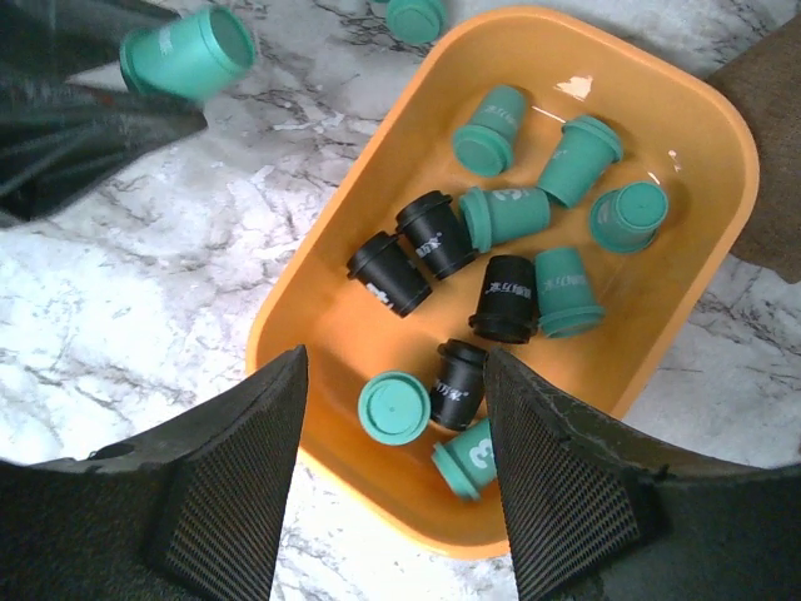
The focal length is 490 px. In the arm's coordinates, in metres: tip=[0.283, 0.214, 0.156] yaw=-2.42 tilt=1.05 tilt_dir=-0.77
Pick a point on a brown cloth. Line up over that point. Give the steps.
Brown cloth: pixel (760, 82)
Going straight down, the gripper lands at: (428, 375)
Offset right in the picture ≈ 0.164 m
Offset up in the picture ≈ 0.133 m
Picture right, in the arm's axes = (cos(yaw), sin(yaw)) = (cos(-2.42), sin(-2.42)) = (-0.751, -0.661)
Picture up, in the arm's axes = (-sin(yaw), cos(yaw)) = (0.661, -0.751)
Move = offset right * picture right + offset up * picture up = 0.164 * (-0.751, -0.661) + 0.133 * (0.661, -0.751) = (-0.035, -0.208) m
Target = tip + move = (0.283, 0.214) + (-0.035, -0.208) = (0.248, 0.006) m
Distance to move = sqrt((-0.035)^2 + (-0.208)^2) = 0.211 m
Already lined up (within 0.02 m)? 0.211 >= 0.02, so no
